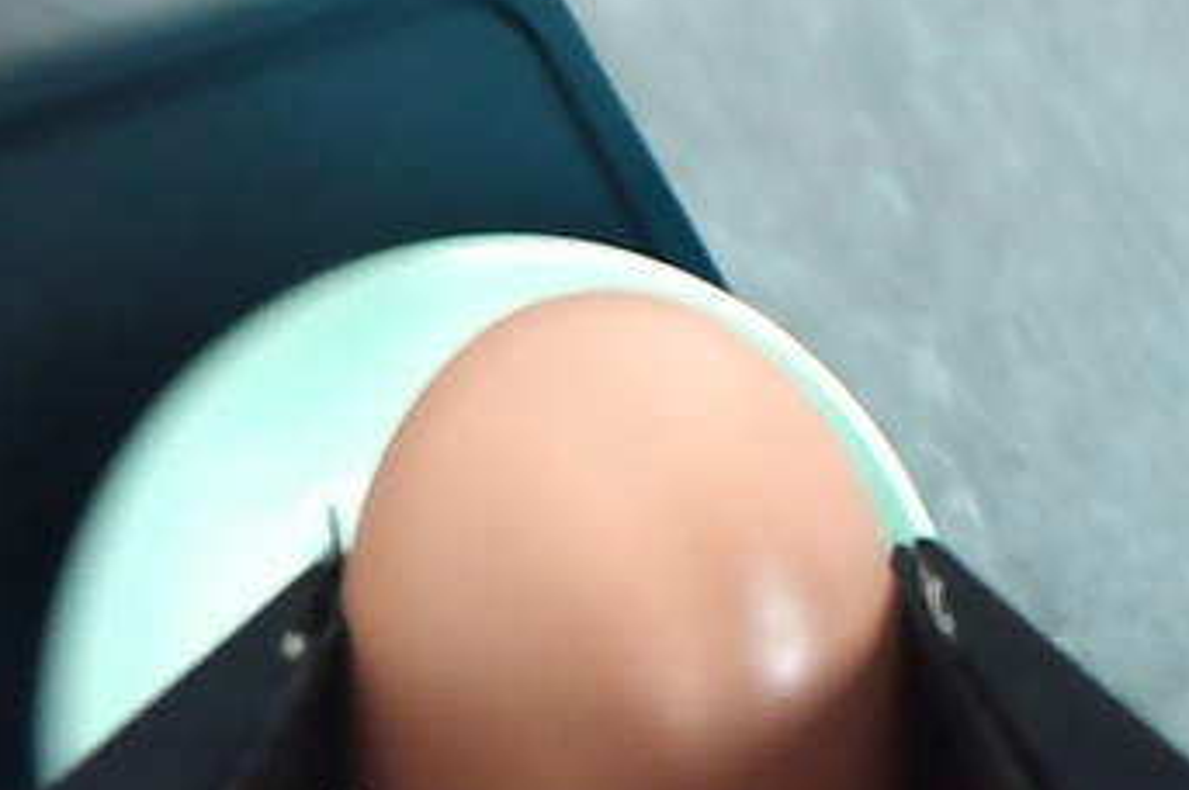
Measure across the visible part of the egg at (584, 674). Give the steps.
Actual size: about 3.8 cm
Edges: (353, 681), (898, 665)
Size in pixels = sqrt((898 - 353)^2 + (681 - 665)^2) = 545 px
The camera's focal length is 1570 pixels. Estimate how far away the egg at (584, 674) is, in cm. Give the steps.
Depth = focal length * actual size / size in pixels = 1570 * 3.8 / 545 = 10.9 cm
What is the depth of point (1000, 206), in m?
0.372
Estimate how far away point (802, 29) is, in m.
0.374
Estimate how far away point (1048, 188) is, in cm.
37.9
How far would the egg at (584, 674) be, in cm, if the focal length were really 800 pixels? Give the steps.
Depth = focal length * actual size / size in pixels = 800 * 3.8 / 545 = 5.6 cm
